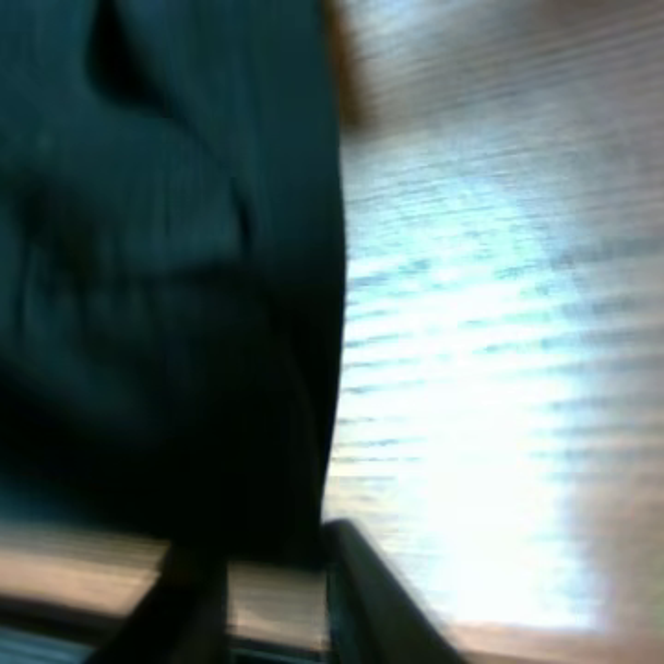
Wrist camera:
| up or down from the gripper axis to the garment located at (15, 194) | up |
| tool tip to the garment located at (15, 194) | 115 millimeters |
